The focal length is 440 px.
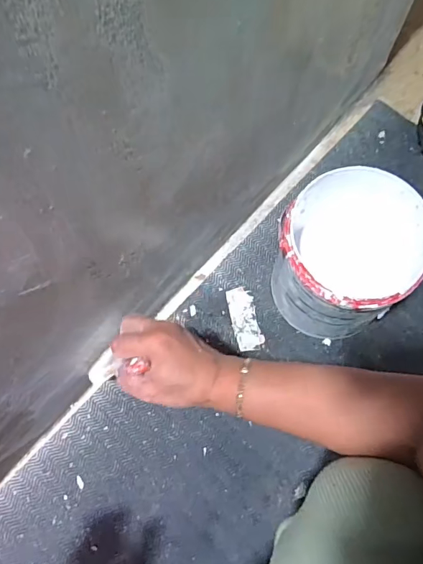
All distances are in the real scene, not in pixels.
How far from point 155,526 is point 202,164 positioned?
1.457 feet

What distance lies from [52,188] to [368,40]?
0.56m

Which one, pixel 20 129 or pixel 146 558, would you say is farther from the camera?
pixel 146 558

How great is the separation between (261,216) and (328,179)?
149 mm

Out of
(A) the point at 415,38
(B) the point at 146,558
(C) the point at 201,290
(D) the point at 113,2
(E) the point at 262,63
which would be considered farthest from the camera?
(A) the point at 415,38

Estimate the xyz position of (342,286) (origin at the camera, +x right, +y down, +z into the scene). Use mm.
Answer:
(185, 6, 608)

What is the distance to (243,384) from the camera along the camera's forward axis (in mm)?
400

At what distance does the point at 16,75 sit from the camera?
22.6cm

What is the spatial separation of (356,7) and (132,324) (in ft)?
1.50

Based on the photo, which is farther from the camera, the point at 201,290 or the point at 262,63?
the point at 201,290

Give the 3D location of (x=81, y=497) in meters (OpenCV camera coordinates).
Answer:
(-0.164, 0.273, 0.566)

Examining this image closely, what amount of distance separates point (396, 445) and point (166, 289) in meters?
0.38

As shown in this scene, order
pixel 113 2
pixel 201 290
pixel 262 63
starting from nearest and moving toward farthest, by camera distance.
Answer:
pixel 113 2 → pixel 262 63 → pixel 201 290

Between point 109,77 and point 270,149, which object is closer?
point 109,77

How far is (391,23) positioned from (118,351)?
644mm

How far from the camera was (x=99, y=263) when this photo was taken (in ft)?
1.39

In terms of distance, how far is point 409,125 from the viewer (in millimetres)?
756

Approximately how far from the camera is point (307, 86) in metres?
0.55

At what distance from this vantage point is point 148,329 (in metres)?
0.43

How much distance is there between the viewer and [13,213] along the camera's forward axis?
0.943 feet

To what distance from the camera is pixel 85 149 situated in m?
0.30

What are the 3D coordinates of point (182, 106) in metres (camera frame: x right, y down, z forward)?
(-0.024, -0.147, 0.364)

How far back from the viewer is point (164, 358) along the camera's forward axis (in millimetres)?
406
